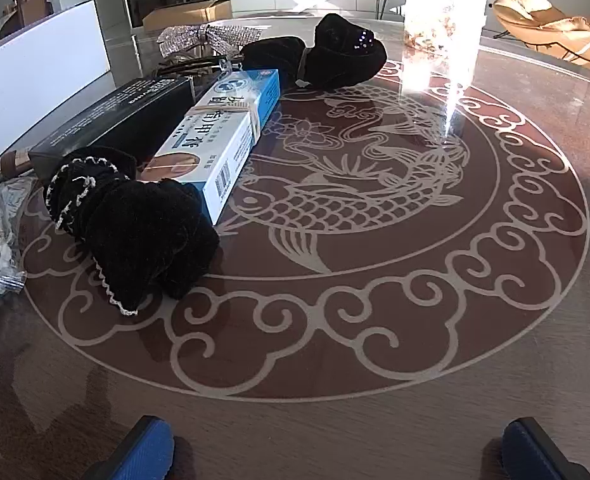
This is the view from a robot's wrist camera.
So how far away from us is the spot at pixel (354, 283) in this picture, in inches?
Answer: Measured from the camera, the spot at pixel (354, 283) is 5.9 inches away.
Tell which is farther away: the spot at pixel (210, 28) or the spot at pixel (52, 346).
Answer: Of the spot at pixel (210, 28) and the spot at pixel (52, 346), the more distant from the viewpoint is the spot at pixel (210, 28).
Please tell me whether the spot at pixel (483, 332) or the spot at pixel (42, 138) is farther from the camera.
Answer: When the spot at pixel (483, 332) and the spot at pixel (42, 138) are compared by camera distance, the farther is the spot at pixel (42, 138).
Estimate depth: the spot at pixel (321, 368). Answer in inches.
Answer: The photo places the spot at pixel (321, 368) at a depth of 4.9 inches.
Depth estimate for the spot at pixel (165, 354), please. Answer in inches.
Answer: The depth at the spot at pixel (165, 354) is 5.2 inches.
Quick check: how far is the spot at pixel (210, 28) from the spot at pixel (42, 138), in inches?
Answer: From the spot at pixel (210, 28) to the spot at pixel (42, 138) it is 7.2 inches.
